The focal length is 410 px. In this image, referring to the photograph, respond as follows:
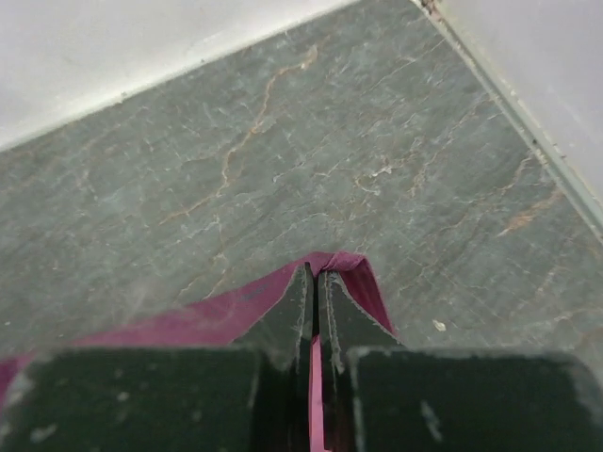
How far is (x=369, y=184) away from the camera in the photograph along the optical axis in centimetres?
38.1

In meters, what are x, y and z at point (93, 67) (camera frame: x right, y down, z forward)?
(-0.238, -0.183, 0.478)

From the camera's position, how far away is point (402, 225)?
0.358 meters

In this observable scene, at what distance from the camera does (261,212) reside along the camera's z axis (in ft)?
1.288

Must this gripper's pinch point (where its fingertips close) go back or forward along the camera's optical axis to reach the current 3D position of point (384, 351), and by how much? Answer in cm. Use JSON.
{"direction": "back", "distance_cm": 11.5}

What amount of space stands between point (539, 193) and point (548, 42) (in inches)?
5.20

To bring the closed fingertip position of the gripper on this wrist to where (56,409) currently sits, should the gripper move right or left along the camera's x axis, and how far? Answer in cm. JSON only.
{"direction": "left", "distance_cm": 2.5}

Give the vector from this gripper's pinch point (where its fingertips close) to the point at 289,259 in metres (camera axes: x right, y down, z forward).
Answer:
(-0.016, 0.013, 0.218)

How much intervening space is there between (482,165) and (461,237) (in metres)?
0.076

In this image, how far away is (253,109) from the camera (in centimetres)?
44.6

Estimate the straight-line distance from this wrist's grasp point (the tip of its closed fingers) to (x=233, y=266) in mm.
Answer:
237

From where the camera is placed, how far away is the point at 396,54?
438 mm

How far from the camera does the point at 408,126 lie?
0.398m

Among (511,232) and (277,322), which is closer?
(277,322)

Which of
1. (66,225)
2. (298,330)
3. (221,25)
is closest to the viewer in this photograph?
(298,330)

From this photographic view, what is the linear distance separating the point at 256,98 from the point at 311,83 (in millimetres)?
62

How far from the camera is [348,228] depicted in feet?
1.206

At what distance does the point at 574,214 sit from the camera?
1.084 ft

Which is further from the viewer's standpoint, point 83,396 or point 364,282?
point 364,282

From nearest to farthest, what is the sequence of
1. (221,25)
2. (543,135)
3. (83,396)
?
(83,396) → (543,135) → (221,25)

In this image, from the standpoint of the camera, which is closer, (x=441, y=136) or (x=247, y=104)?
(x=441, y=136)

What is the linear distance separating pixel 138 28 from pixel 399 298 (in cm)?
40.1

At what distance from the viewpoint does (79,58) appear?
0.465 m

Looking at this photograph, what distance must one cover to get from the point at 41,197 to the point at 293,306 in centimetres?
45.6

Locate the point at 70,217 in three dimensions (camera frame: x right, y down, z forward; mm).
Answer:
(-242, -9, 438)

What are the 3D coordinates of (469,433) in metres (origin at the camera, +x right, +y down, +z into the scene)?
(0.013, 0.016, 0.030)

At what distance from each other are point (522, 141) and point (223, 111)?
30.7 centimetres
